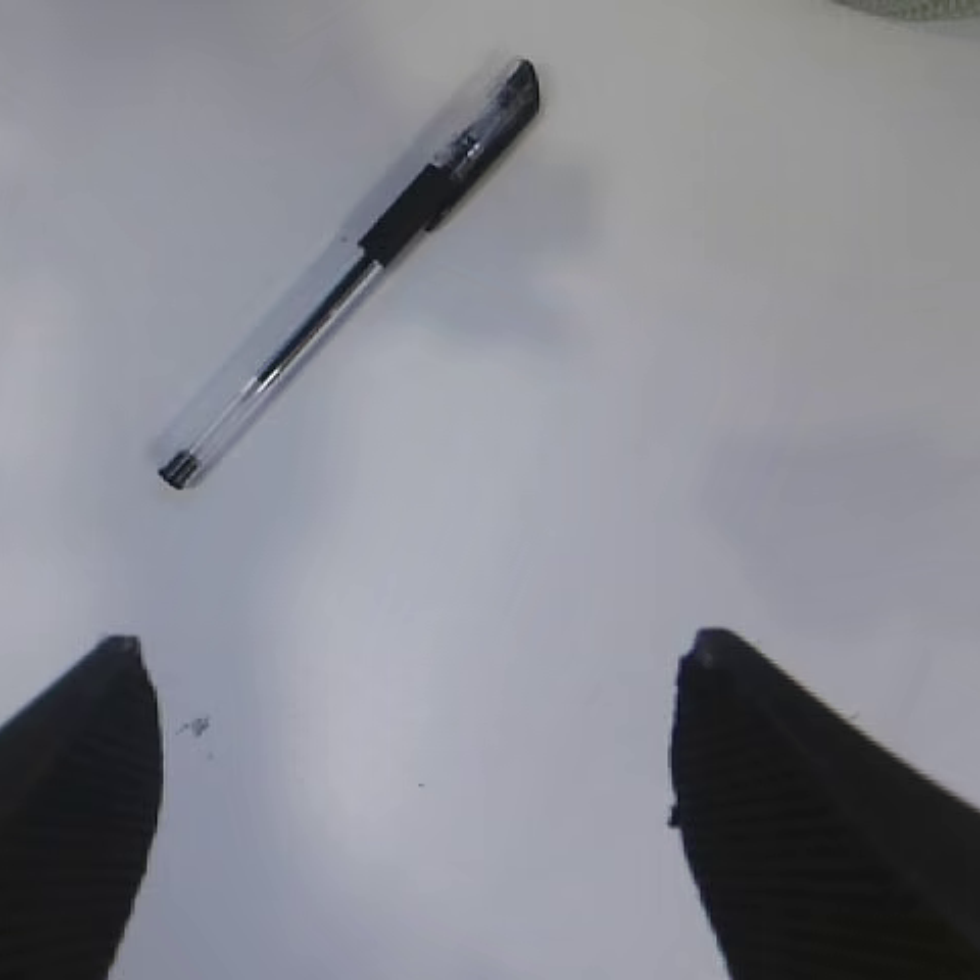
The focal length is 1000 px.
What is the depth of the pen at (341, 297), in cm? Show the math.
Real span: about 14.8 cm
Opposite edges: (177, 487), (536, 74)
Apparent span = sqrt((536 - 177)^2 + (487 - 74)^2) = 547 px
Depth = focal length * real span / apparent span = 1000 * 14.8 / 547 = 27.1 cm
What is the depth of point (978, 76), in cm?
29.2
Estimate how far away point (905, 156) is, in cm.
29.1
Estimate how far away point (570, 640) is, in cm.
28.9
